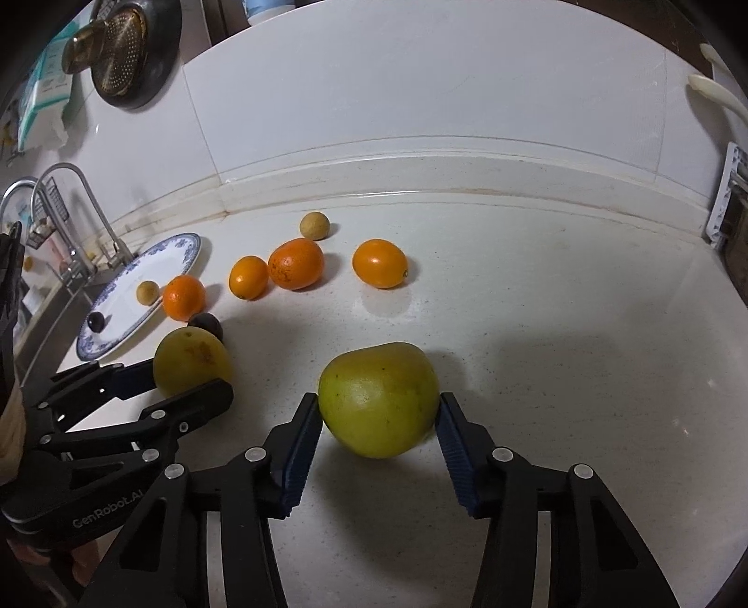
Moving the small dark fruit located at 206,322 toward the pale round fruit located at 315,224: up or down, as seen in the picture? Up
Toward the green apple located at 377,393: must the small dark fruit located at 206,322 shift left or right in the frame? Right
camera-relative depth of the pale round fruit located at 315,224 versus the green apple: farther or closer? Farther
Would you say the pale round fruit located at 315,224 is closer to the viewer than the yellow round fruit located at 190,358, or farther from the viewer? Farther
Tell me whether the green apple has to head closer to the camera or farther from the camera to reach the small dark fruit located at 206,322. Farther
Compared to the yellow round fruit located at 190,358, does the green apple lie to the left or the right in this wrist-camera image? Right
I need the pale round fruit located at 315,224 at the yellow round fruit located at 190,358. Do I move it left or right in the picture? Left
